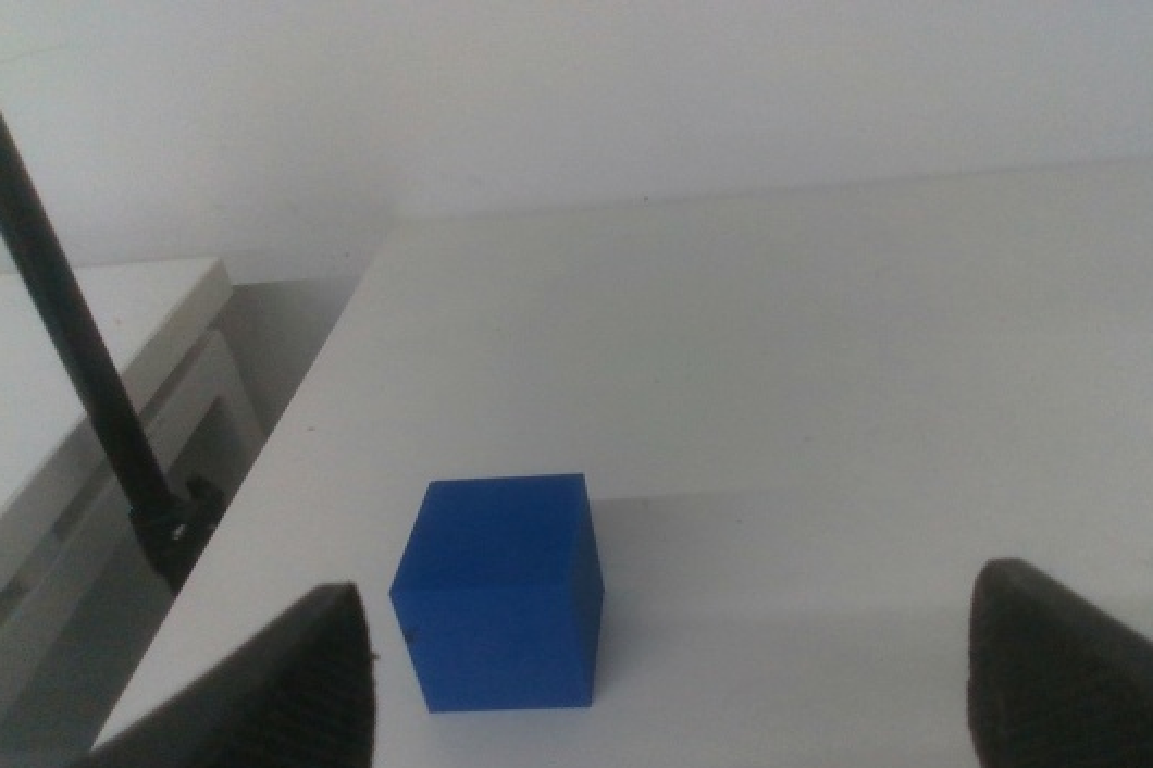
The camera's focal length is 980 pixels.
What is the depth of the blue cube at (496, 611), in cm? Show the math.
Real span ≈ 6.4 cm
Opposite edges: (491, 480), (501, 708)
Span in the image = sqrt((501 - 491)^2 + (708 - 480)^2) = 228 px
Depth = focal length * real span / span in the image = 980 * 6.4 / 228 = 27.5 cm
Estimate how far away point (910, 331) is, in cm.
44.6
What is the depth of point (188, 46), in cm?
56.0
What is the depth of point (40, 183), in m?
0.606
